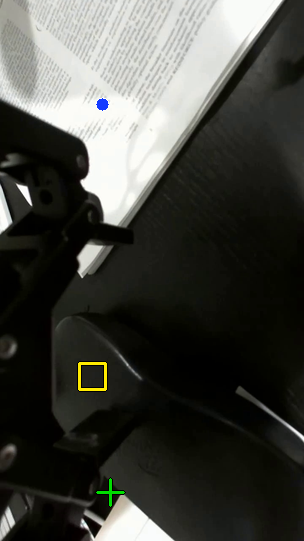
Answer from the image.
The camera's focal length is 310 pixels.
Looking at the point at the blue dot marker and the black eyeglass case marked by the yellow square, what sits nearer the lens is the black eyeglass case marked by the yellow square.
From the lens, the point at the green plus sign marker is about 0.234m away.
